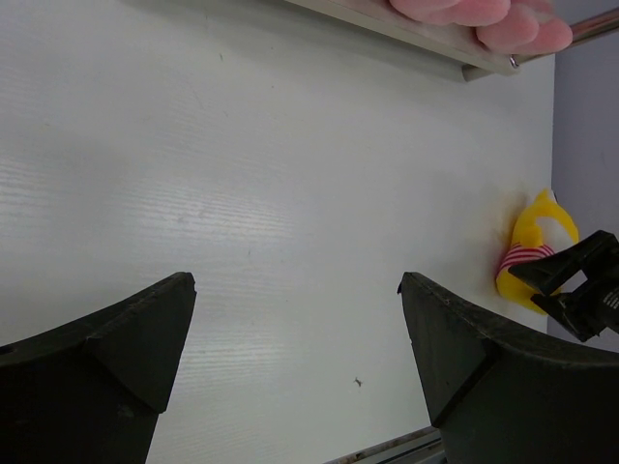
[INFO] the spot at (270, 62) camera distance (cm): 31.8
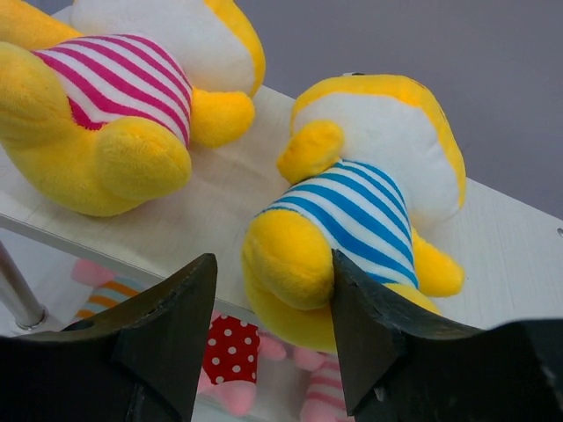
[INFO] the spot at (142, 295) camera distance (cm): 9.5
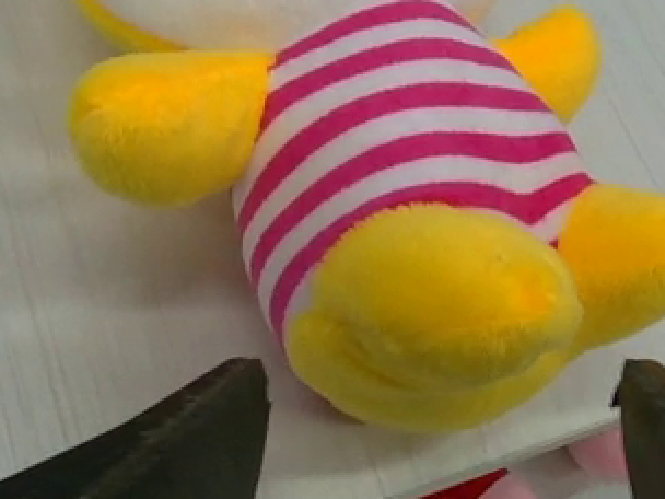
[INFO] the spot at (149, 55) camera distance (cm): 17.2
